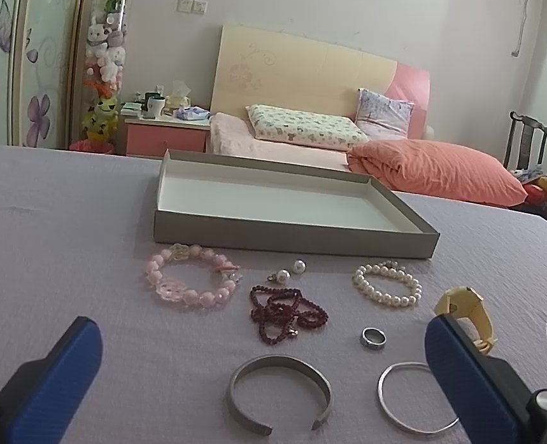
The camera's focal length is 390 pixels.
distance from camera to the empty grey tray at <408, 241>? Roughly is fine. Answer in a sentence. Answer: The camera is separated from the empty grey tray at <408, 241> by 44 cm.
Which is closest to the camera between pixel <314, 111> and the open silver cuff at <280, 395>? Answer in a sentence. Answer: Weighing pixel <314, 111> against the open silver cuff at <280, 395> for camera distance, the nearer is the open silver cuff at <280, 395>.
depth of the lilac tablecloth at <12, 256>
Roughly is fine. Answer in a sentence. Answer: The z-distance from the camera to the lilac tablecloth at <12, 256> is 30 cm.
What's the z-distance of pixel <410, 219> from the camera? Roughly is fine. Answer in a sentence. Answer: Pixel <410, 219> has a depth from the camera of 51 cm.
